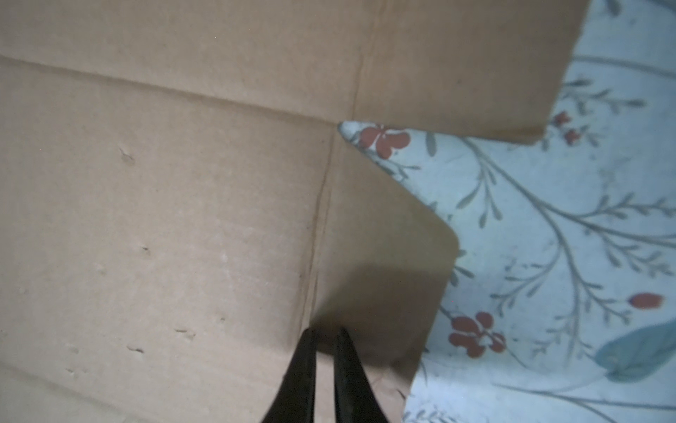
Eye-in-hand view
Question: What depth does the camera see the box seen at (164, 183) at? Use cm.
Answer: 9 centimeters

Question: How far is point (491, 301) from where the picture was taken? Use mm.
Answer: 83 millimeters

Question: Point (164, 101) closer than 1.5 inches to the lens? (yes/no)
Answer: No

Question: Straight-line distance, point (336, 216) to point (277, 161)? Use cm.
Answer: 3 centimeters

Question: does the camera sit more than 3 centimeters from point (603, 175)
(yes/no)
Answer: Yes

